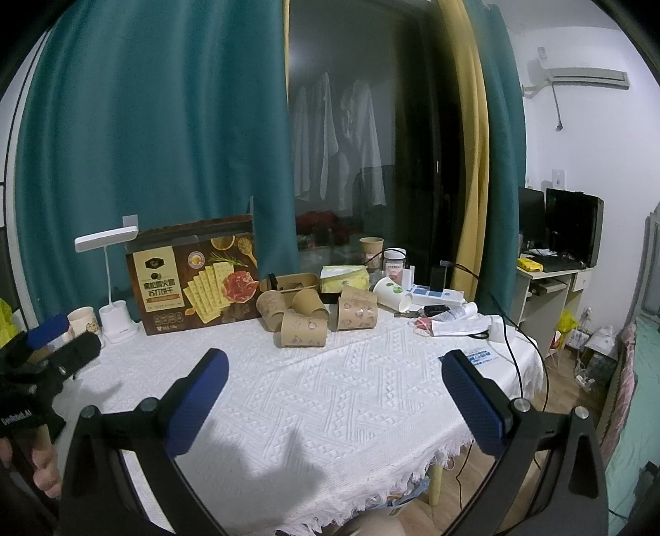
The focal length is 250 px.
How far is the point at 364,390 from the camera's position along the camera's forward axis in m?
0.372

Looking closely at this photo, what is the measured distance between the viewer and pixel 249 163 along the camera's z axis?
592mm

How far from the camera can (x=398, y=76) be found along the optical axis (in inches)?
41.77

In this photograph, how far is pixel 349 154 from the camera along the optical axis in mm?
1230

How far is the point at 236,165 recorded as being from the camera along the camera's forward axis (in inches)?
23.36

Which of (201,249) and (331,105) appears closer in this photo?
(201,249)

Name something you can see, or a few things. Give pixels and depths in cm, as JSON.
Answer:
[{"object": "brown cracker box", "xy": [194, 285], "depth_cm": 53.2}]

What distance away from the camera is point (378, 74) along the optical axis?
1.138m

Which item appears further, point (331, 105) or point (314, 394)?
point (331, 105)

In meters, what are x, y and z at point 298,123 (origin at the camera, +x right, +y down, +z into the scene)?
(-0.159, -0.701, 1.000)

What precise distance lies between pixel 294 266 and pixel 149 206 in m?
0.462

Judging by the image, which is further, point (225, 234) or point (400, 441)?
point (225, 234)

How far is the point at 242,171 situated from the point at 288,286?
349mm

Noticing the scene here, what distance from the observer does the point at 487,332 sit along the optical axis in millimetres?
476

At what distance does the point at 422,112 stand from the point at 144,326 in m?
1.420

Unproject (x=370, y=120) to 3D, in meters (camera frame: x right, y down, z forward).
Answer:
(0.205, -0.875, 1.221)

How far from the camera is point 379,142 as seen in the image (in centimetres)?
132.3

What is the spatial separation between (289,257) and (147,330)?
17.77 inches
